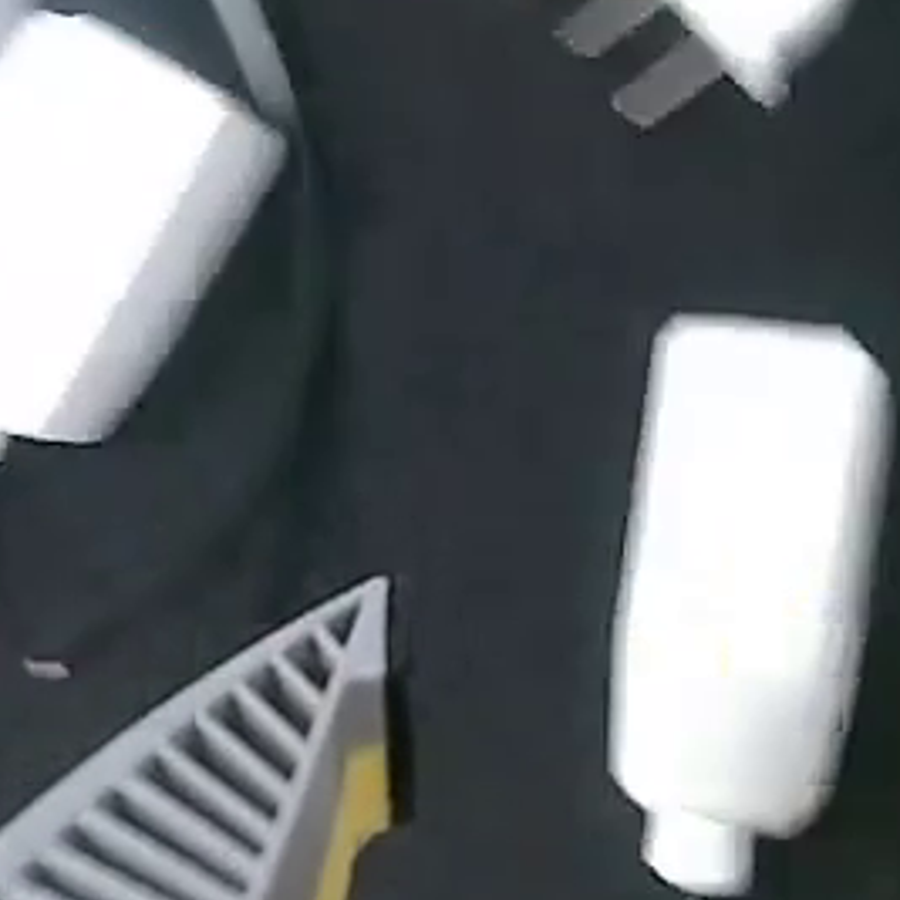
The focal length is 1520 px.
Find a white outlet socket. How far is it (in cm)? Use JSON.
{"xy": [753, 578], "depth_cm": 16.7}
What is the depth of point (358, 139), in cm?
21.8
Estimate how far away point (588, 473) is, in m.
0.195
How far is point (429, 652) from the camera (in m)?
0.193
